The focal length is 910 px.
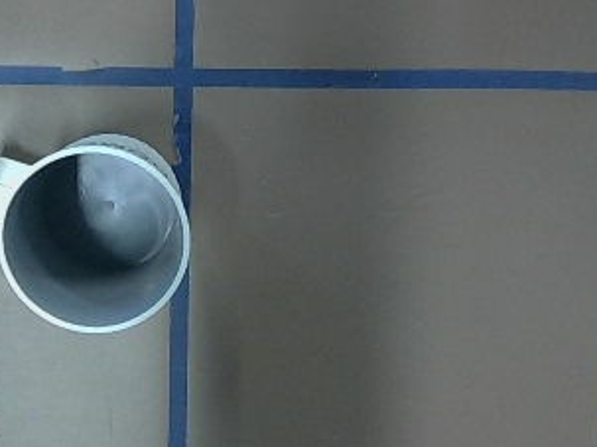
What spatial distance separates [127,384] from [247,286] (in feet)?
0.279

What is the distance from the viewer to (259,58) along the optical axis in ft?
1.548

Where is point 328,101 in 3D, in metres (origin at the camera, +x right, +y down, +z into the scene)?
(0.015, -0.064, 0.481)

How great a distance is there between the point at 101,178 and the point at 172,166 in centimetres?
3.8

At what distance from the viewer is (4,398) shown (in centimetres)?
48.7

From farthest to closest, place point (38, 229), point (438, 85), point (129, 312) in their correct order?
point (438, 85) > point (38, 229) > point (129, 312)

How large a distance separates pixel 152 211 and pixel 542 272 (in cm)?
21.3

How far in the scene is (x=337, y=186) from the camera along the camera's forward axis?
1.609 feet

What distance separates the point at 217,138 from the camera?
0.477m

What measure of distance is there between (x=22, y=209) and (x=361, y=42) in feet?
0.634

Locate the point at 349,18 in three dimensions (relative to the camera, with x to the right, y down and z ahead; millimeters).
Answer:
(26, -106, 475)

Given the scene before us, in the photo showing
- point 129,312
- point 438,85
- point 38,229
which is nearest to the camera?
point 129,312

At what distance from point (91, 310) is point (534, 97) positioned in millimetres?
256

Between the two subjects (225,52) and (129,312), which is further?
(225,52)

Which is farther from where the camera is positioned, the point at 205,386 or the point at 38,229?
the point at 205,386

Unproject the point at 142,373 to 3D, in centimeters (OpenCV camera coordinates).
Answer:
(-8.5, 8.2, 49.5)

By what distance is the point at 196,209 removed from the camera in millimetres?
482

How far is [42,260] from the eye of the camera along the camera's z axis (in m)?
0.440

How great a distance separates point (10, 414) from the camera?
0.489 m

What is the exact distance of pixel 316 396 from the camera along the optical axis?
51.1 centimetres

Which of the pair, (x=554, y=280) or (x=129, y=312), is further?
(x=554, y=280)

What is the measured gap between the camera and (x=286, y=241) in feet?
1.616

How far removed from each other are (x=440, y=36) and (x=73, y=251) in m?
0.222
